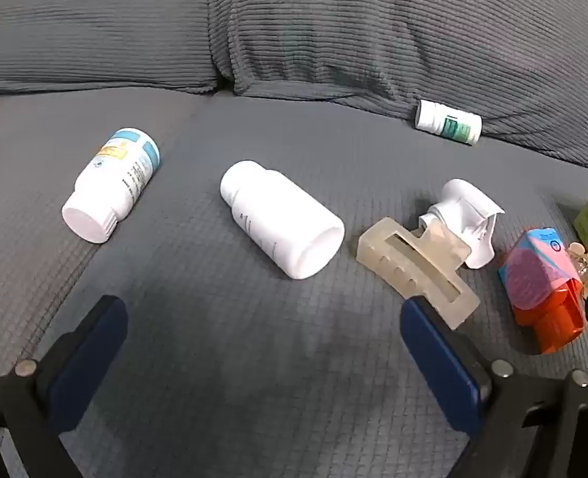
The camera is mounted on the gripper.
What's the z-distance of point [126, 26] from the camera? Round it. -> 30 centimeters
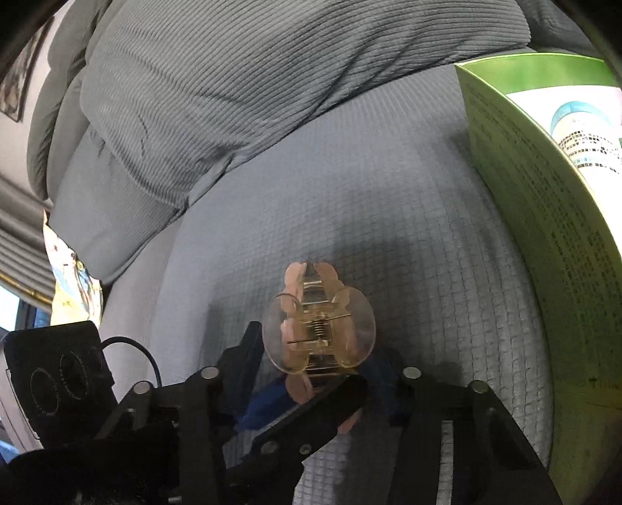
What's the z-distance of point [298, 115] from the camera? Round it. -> 24 centimeters
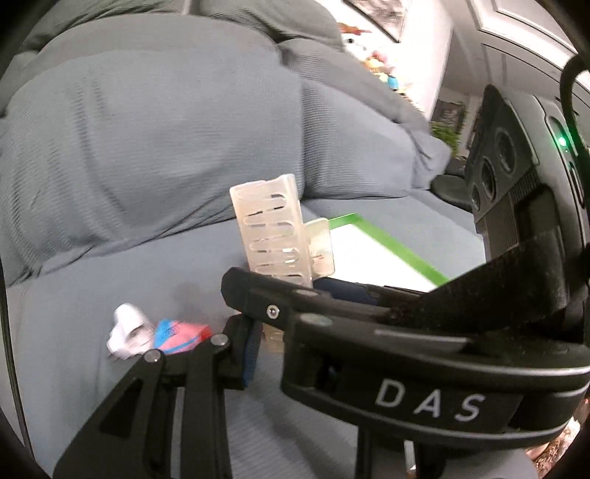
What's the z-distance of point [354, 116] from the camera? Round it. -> 55 centimeters
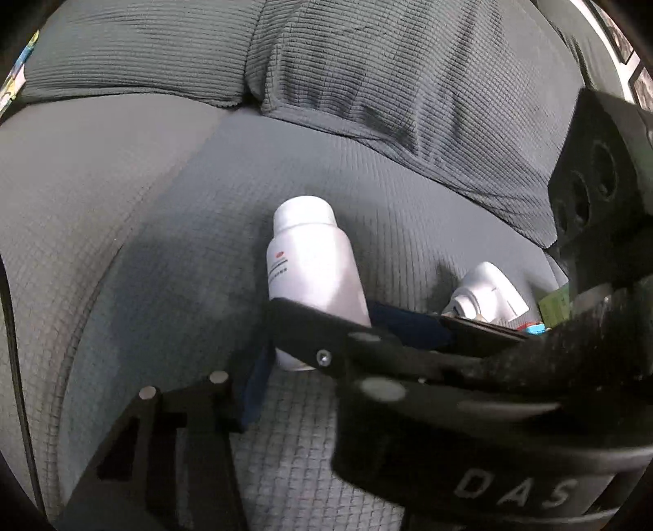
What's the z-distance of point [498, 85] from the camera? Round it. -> 18 centimeters
